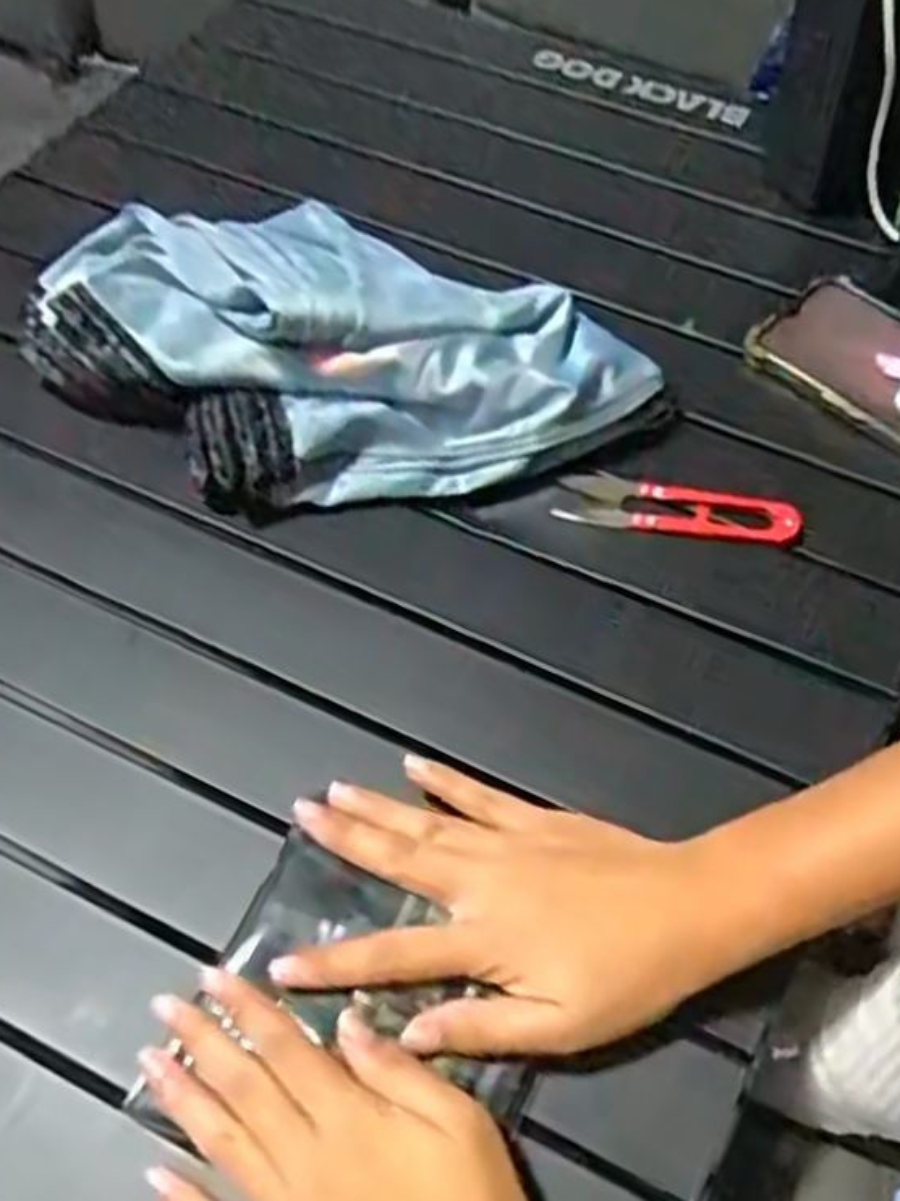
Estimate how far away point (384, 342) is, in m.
0.52
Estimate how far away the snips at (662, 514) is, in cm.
53.7
